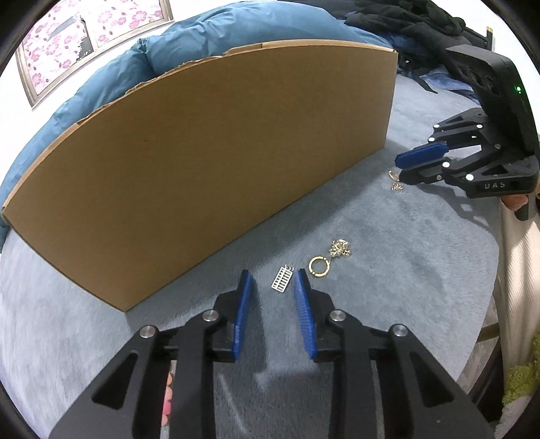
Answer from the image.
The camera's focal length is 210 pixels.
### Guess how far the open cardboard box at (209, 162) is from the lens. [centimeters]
Around 9.1 cm.

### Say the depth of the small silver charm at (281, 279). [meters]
Around 0.120 m.

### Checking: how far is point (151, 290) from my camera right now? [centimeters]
Around 12.0 cm.

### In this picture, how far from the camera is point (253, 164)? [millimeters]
Around 108 mm.

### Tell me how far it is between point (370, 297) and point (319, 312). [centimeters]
Around 4.2 cm.

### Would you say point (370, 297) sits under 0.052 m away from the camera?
No.

